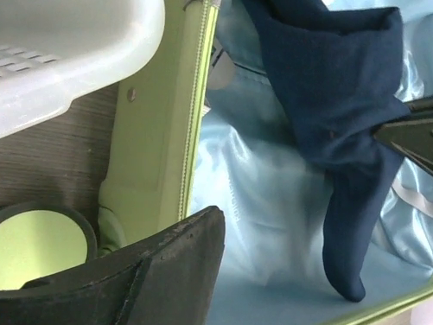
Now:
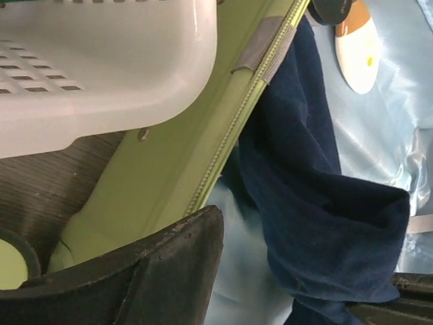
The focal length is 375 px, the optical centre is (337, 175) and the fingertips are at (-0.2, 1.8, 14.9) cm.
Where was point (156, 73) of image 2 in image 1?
[116, 26]
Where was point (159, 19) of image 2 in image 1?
out of view
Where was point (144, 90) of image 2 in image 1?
[112, 45]
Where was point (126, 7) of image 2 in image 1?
out of view
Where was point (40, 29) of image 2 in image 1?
[3, 22]
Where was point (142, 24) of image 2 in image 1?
out of view
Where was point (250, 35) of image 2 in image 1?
out of view
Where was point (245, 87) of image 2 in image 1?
[199, 17]
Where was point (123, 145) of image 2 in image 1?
[118, 112]
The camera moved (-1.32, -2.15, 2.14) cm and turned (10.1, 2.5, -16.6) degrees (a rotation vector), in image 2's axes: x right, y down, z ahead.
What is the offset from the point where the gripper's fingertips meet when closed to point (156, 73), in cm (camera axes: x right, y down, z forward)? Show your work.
In image 1: (116, 26)
Lens distortion: small
With the camera's turn undone = (116, 26) rotated by (-10.1, -2.5, 16.6) degrees = (150, 39)
Parallax in y = 39 − 73 = -34 px
Pixels from centre = 39 − 175 = -136 px
Depth = (focal length × move down − pixels from centre × move ahead) ÷ parallax = (375 × (-2.15) − (-136) × 2.14) ÷ (-34) = (-806.25 − (-291.04)) ÷ (-34) = -515.21 ÷ (-34) = 15.2 cm
Right of the camera = (x − centre x) × depth ÷ focal length = (156 − 337) × 15.2 ÷ 375 = -7.3 cm
Down from the camera = (y − centre y) × depth ÷ focal length = (73 − 175) × 15.2 ÷ 375 = -4.1 cm
Offset = (right, down, depth) − fingertips = (-7.3, -4.1, 15.2) − (-0.2, 1.8, 14.9) = (-7.1, -5.9, 0.3) cm
Between the fingers? no
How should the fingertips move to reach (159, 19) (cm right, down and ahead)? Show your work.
In image 1: out of view, so can't triangulate
Depth ≈ 15.8 cm
Right of the camera ≈ -7.6 cm
Down from the camera ≈ -6.7 cm
Offset = (right, down, depth) − fingertips = (-7.6, -6.7, 15.8) − (-0.2, 1.8, 14.9) = (-7.4, -8.5, 0.9) cm
Between the fingers? no
